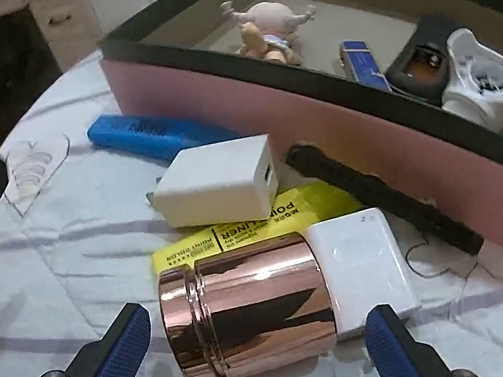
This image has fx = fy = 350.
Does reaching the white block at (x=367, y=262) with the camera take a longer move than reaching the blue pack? No
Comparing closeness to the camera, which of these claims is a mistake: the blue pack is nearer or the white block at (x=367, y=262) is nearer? The blue pack is nearer
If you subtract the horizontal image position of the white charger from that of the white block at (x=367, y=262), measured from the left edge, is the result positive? Yes
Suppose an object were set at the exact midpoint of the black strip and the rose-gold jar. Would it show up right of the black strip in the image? No
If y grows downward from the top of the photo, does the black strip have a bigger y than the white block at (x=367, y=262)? No
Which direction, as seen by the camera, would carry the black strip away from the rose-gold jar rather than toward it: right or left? Right
